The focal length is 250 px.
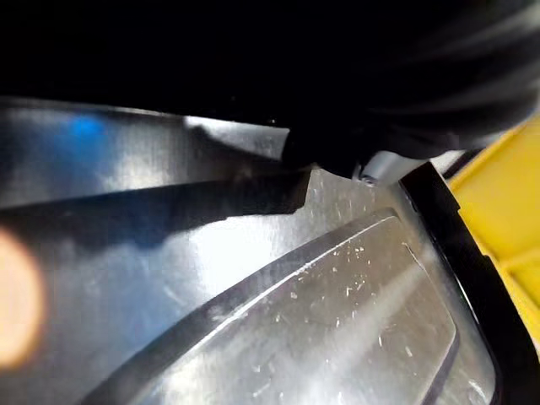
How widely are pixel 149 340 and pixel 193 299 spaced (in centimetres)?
1.4

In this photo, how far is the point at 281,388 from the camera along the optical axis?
9.1cm

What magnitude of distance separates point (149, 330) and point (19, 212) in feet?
0.13

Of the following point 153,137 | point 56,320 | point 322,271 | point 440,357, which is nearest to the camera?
point 56,320

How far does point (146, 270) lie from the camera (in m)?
0.07

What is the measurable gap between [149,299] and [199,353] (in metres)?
0.02

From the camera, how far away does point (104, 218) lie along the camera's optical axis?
0.222 ft

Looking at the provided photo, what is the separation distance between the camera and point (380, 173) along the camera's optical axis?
0.10 meters

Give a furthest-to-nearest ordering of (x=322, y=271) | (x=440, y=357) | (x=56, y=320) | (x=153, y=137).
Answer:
(x=440, y=357)
(x=322, y=271)
(x=153, y=137)
(x=56, y=320)

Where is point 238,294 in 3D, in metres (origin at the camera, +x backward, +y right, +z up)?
(-0.085, -0.013, -0.028)

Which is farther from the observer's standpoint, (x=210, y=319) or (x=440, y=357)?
(x=440, y=357)

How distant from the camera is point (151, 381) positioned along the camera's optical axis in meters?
0.07

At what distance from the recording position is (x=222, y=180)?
0.11 meters

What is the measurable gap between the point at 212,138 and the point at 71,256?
68mm

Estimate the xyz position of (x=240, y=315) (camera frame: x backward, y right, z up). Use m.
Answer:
(-0.082, -0.012, -0.034)

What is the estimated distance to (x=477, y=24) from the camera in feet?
0.14

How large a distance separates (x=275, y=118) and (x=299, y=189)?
0.134ft

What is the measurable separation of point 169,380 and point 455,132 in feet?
0.31

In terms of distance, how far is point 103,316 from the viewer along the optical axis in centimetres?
6.2

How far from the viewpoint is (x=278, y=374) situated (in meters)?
0.09

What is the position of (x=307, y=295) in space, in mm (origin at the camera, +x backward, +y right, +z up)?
(-114, 14, -38)

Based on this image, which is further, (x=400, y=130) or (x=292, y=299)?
(x=292, y=299)

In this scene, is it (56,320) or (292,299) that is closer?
(56,320)
